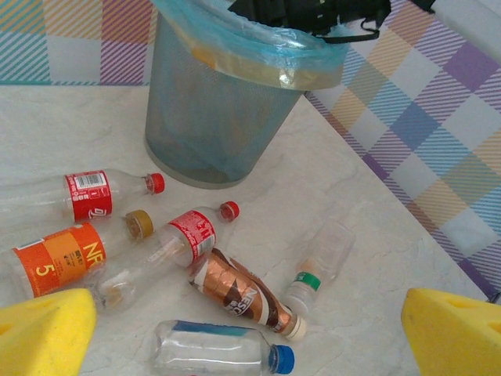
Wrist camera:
If the orange-label bottle at (56, 260) tows the blue cap at (280, 360) behind it, which way is the pair heading in the image, right or left? -> Left
If the camera had to dodge the orange-label bottle at (56, 260), which way should it dodge, right or left? -> Right
